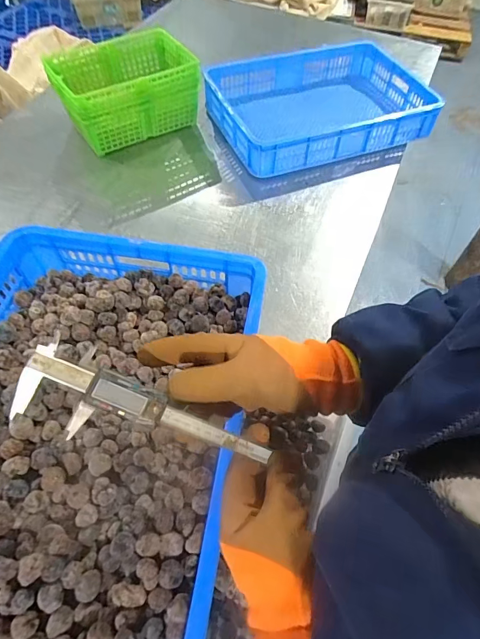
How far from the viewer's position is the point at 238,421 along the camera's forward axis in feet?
1.311

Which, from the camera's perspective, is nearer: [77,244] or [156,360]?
[156,360]

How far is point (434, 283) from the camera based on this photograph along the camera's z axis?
1.796 meters

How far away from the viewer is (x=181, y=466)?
0.485 metres

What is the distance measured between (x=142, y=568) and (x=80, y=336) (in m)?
0.320

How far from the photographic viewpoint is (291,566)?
0.904 feet

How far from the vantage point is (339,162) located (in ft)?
3.510

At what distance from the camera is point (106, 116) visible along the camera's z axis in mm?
1001

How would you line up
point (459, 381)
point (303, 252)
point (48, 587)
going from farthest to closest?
1. point (303, 252)
2. point (48, 587)
3. point (459, 381)

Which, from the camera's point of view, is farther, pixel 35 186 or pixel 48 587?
pixel 35 186

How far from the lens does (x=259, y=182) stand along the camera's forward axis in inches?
40.01

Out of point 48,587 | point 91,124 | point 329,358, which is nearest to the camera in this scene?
point 329,358

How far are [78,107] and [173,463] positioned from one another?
34.52 inches

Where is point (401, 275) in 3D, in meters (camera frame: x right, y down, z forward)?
(0.740, -0.201, 1.751)

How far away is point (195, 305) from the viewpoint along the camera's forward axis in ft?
2.017

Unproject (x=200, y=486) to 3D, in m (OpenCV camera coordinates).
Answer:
(-0.047, 0.201, 0.453)

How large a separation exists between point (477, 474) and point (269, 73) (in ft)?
4.271

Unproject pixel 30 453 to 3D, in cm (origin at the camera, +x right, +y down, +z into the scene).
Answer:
(-26.5, 17.1, 49.4)

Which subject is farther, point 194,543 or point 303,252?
point 303,252

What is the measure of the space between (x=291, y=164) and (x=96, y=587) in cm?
96.8

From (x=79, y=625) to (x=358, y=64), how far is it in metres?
1.513

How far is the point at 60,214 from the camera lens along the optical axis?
970 millimetres

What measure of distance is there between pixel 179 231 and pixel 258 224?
18.4 centimetres
